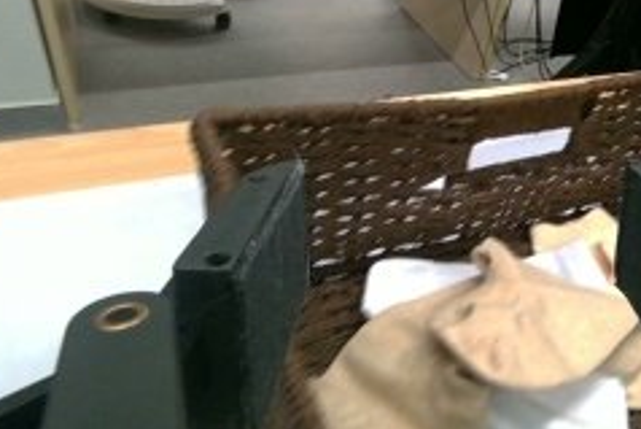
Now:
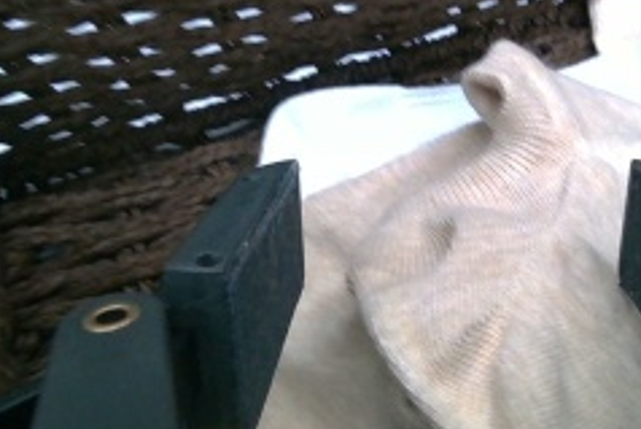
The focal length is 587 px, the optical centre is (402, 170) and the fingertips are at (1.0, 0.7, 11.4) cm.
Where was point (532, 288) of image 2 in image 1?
[506, 328]
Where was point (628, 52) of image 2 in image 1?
[550, 254]
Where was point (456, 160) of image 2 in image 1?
[466, 291]
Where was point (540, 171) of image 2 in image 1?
[506, 293]
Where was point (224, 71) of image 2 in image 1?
[343, 245]
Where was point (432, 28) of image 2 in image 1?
[447, 234]
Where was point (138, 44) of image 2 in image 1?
[314, 227]
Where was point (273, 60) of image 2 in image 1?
[367, 242]
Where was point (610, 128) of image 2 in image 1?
[539, 280]
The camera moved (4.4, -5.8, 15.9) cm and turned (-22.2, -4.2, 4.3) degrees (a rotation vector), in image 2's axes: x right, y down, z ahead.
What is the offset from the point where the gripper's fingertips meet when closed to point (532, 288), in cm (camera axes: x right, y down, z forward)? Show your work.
Same point in image 1: (506, 328)
Lens distortion: small
With the camera's turn undone = (506, 328) rotated by (22.2, 4.2, -4.3) degrees = (551, 87)
Shift in y = 87 - 288 = -201 px
Pixels from centre = 87 - 170 = -83 px
Depth = (focal length × move down - pixels from centre × move ahead) / shift = (587 × (-5.8) - (-83) × 15.9) / (-201) = (-3404.6 - (-1319.7)) / (-201) = -2084.9 / (-201) = 10.4 cm
Right of the camera = (x - centre x) × depth / focal length = (532 - 402) × 10.4 / 587 = 2.3 cm
Down from the camera = (y - centre y) × depth / focal length = (288 - 170) × 10.4 / 587 = 2.1 cm
From the fingertips = (right, down, depth) - fingertips = (2.3, 2.1, 10.4) - (1.0, 0.7, 11.4) = (1.3, 1.4, -1.0) cm
Between the fingers? yes
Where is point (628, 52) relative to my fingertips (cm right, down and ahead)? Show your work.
Same point in image 1: (550, 254)
Lens distortion: small
With the camera's turn undone = (550, 254) rotated by (22.2, 4.2, -4.3) degrees = (599, 9)
Shift in y = 9 - 52 = -43 px
Pixels from centre = 9 - 170 = -161 px
Depth = (focal length × move down - pixels from centre × move ahead) / shift = (587 × (-5.8) - (-161) × 15.9) / (-43) = (-3404.6 - (-2559.9)) / (-43) = -844.7 / (-43) = 19.6 cm
Right of the camera = (x - centre x) × depth / focal length = (628 - 402) × 19.6 / 587 = 7.5 cm
Down from the camera = (y - centre y) × depth / focal length = (52 - 170) × 19.6 / 587 = -3.9 cm
From the fingertips = (right, down, depth) - fingertips = (7.5, -3.9, 19.6) - (1.0, 0.7, 11.4) = (6.5, -4.6, 8.2) cm
Between the fingers? no
